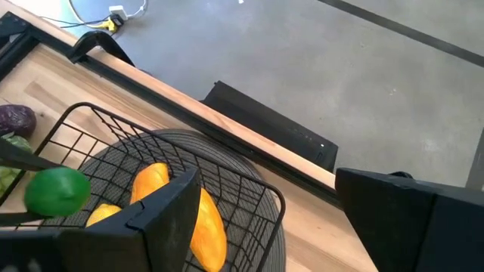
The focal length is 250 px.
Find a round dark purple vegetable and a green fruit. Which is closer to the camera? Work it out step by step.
Round dark purple vegetable: at (17, 115), depth ≈ 38.7 cm
Green fruit: at (57, 190), depth ≈ 24.9 cm
Comparison: 24.9 < 38.7
Closer: green fruit
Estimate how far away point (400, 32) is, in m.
1.489
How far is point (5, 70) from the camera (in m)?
0.447
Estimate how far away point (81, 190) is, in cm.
26.5
